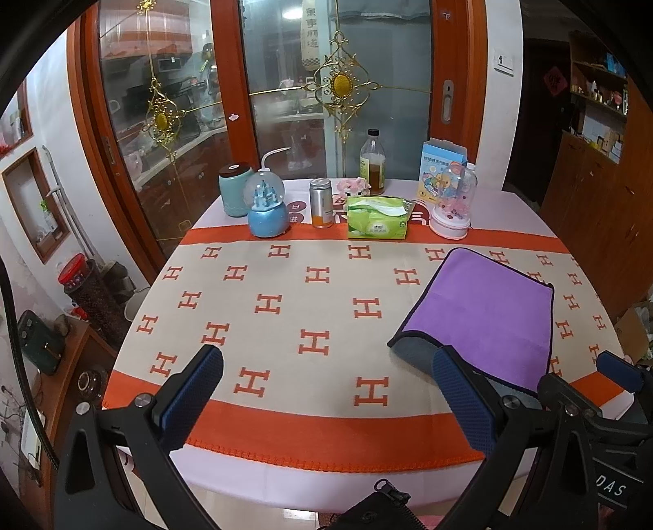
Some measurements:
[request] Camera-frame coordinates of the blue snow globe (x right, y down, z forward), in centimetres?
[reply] -12.7, -12.8, 55.1
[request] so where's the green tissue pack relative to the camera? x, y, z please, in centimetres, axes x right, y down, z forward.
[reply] 10.3, -12.6, 52.4
